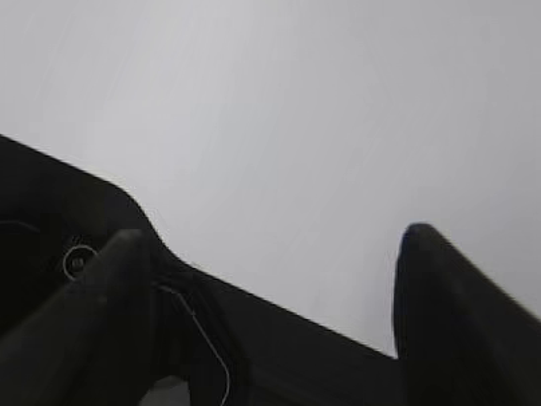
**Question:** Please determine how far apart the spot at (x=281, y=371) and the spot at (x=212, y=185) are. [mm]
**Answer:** 770 mm

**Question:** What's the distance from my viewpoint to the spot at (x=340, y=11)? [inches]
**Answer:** 15.0 in

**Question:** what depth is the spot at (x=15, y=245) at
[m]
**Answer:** 0.999 m

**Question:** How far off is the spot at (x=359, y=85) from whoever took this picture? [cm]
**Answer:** 37.8 cm

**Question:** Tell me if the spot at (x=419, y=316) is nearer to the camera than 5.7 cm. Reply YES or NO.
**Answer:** NO

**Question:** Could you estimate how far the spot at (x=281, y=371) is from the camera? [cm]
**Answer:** 109.2 cm

